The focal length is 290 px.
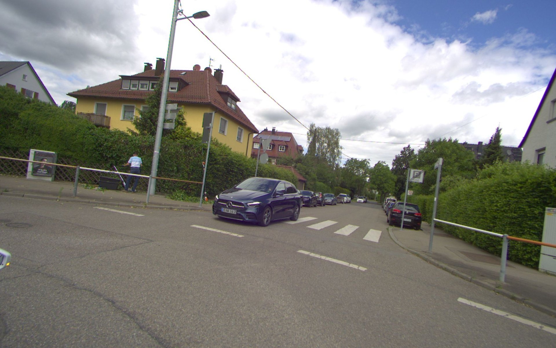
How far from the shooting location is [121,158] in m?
14.3

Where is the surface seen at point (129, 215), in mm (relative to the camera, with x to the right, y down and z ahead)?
(-4009, 875, 7634)

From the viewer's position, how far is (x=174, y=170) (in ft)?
44.2

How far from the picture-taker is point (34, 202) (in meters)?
7.51

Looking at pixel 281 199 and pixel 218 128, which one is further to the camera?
pixel 218 128

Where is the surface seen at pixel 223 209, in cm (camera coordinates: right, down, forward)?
(-170, 79, 863)

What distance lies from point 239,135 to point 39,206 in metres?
24.4

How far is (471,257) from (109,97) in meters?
29.6

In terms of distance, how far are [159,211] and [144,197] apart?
8.83 feet

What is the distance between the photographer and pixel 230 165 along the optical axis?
1666 centimetres

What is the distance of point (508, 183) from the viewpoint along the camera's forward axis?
9037mm

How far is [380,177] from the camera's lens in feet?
242

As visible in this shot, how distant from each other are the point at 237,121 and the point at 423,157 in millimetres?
27856

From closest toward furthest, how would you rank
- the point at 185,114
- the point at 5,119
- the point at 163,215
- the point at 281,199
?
the point at 163,215 < the point at 281,199 < the point at 5,119 < the point at 185,114

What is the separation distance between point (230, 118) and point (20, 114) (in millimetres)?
18163

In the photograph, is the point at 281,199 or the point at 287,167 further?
the point at 287,167

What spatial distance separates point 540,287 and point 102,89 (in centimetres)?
3395

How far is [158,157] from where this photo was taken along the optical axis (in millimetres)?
12696

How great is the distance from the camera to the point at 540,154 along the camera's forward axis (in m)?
18.5

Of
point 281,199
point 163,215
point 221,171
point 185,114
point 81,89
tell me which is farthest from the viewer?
point 81,89

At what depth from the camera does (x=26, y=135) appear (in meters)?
11.3

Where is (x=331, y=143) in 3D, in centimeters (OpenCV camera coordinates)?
(1048, -738, 5751)
